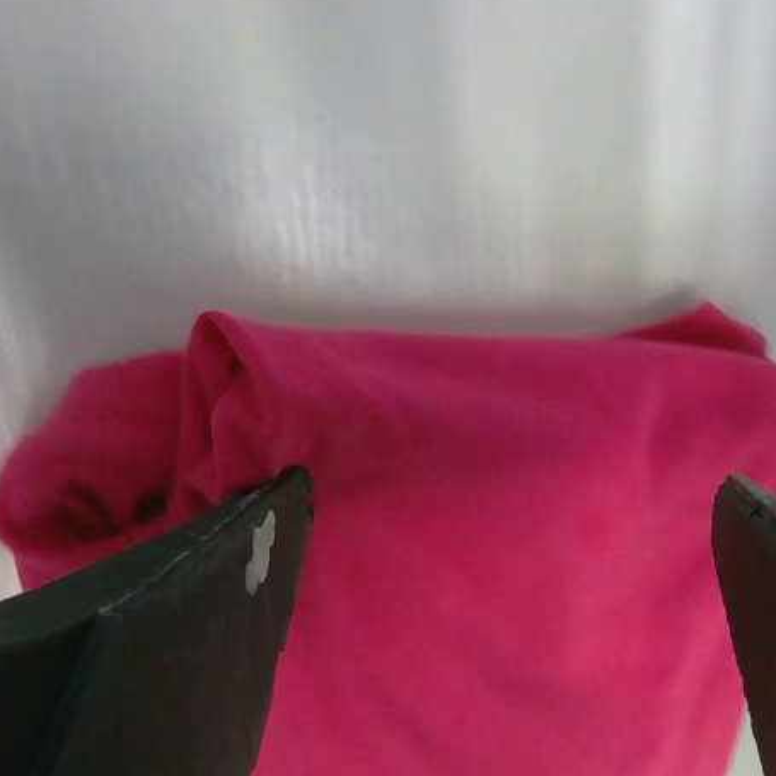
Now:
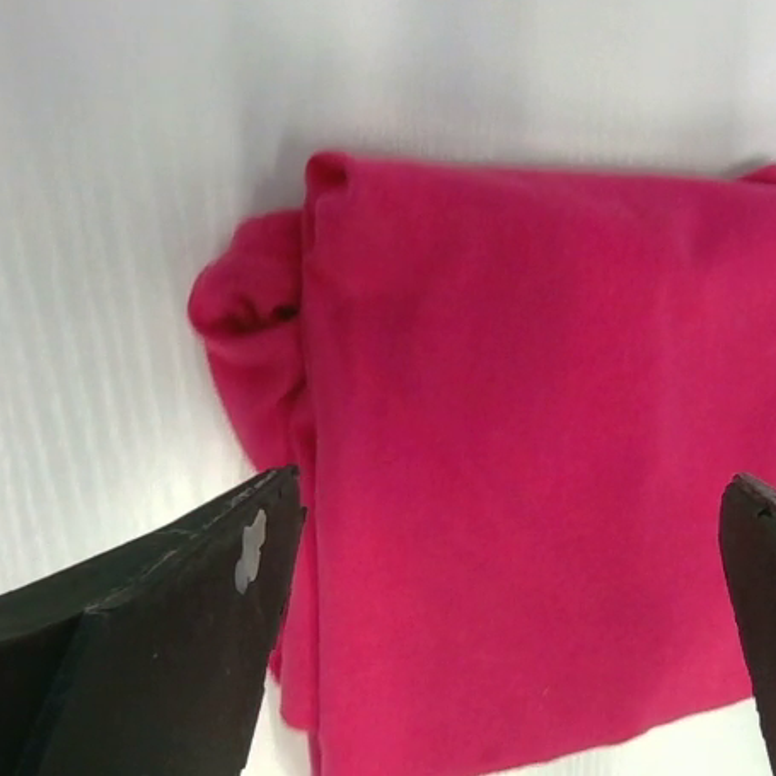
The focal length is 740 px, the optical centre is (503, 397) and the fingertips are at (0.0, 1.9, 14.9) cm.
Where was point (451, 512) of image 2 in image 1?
[347, 741]
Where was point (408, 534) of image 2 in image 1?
[298, 768]
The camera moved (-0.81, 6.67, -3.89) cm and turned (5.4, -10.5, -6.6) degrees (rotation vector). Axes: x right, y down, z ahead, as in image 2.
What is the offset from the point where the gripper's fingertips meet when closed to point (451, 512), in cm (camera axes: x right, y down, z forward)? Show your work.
Same point in image 1: (347, 741)
Lens distortion: small
Corrected for the turn = (347, 741) rotated by (-5.4, 10.5, 6.6) degrees = (437, 806)
Shift in y = 806 - 512 = 294 px
Pixels from centre = 806 - 397 = 409 px
Depth = (focal length * move down - pixels from centre * move ahead) / shift = (740 * 6.67 - 409 * (-3.89)) / 294 = (4935.8 - (-1591.01)) / 294 = 6526.81 / 294 = 22.2 cm
Right of the camera = (x - centre x) * depth / focal length = (451 - 503) * 22.2 / 740 = -1.6 cm
Down from the camera = (y - centre y) * depth / focal length = (512 - 397) * 22.2 / 740 = 3.5 cm
From the fingertips = (right, down, depth) - fingertips = (-1.6, 3.5, 22.2) - (0.0, 1.9, 14.9) = (-1.6, 1.6, 7.3) cm
Between the fingers? no
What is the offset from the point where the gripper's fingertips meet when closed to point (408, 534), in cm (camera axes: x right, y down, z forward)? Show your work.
Same point in image 1: (298, 768)
Lens distortion: small
Corrected for the turn = (298, 768) rotated by (-5.4, 10.5, 6.6) degrees = (386, 824)
Shift in y = 824 - 534 = 290 px
Pixels from centre = 824 - 397 = 427 px
Depth = (focal length * move down - pixels from centre * move ahead) / shift = (740 * 6.67 - 427 * (-3.89)) / 290 = (4935.8 - (-1661.03)) / 290 = 6596.83 / 290 = 22.7 cm
Right of the camera = (x - centre x) * depth / focal length = (408 - 503) * 22.7 / 740 = -2.9 cm
Down from the camera = (y - centre y) * depth / focal length = (534 - 397) * 22.7 / 740 = 4.2 cm
From the fingertips = (right, down, depth) - fingertips = (-2.9, 4.2, 22.7) - (0.0, 1.9, 14.9) = (-2.9, 2.3, 7.8) cm
Between the fingers? no
